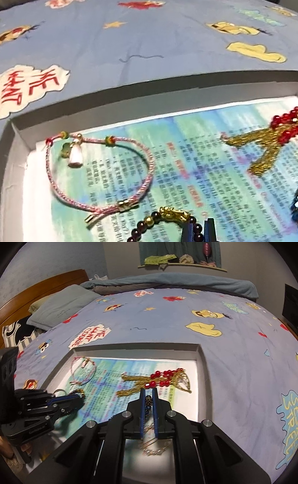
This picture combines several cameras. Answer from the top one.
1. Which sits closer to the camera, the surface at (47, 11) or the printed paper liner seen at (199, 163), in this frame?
The printed paper liner seen at (199, 163) is in front.
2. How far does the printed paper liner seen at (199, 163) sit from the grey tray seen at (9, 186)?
Approximately 136 mm.
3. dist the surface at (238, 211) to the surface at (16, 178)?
That's roughly 156 mm.
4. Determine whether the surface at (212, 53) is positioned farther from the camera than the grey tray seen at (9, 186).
yes
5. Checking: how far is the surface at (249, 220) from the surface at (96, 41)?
About 346 mm, straight-line.
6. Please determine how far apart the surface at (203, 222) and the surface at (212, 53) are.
roughly 263 mm
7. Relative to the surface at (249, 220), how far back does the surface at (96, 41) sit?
That's about 244 mm.
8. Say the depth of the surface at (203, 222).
I'd say 125 mm.
